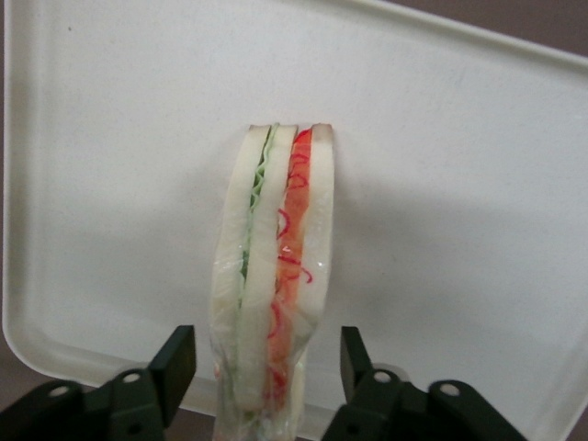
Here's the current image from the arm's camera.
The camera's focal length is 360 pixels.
Query: Need depth of the spot at pixel <201, 370> from the camera.
Result: Maybe 24.7 cm.
Query: Need depth of the spot at pixel <521, 77> from the camera.
Result: Maybe 18.4 cm.
Query: Need depth of the spot at pixel <84, 322> from the camera.
Result: Maybe 24.1 cm.
